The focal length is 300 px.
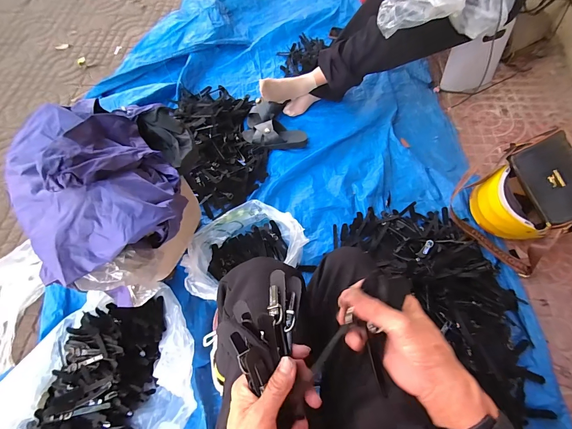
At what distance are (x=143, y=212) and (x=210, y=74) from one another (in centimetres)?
94.4

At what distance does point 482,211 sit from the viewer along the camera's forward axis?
831 mm

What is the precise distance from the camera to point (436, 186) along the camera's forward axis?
38.22 inches

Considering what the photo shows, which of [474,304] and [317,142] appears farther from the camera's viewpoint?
[317,142]

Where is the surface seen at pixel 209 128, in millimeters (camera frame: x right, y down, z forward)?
(-258, -291, 1015)

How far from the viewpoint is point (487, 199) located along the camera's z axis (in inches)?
31.83

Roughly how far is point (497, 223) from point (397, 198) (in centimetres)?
27.1

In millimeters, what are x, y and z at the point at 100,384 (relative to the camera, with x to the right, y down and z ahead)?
(-397, 363, 645)

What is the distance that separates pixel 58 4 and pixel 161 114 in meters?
1.56

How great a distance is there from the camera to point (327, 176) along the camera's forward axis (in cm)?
101.3

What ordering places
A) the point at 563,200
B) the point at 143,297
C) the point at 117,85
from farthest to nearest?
the point at 117,85
the point at 563,200
the point at 143,297

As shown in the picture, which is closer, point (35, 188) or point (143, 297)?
point (35, 188)

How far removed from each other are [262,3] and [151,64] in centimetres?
64.2

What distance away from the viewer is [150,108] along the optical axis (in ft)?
2.38

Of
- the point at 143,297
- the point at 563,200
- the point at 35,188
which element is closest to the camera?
the point at 35,188

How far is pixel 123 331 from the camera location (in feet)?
2.39

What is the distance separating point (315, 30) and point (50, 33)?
1316mm

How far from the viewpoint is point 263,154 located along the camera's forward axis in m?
1.04

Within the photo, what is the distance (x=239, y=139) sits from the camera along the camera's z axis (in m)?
1.04

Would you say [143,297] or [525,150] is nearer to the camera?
[143,297]

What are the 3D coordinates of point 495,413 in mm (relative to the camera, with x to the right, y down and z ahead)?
(180, 171, 260)

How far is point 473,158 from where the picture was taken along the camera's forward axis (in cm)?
103.1

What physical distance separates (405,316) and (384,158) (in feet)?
2.60
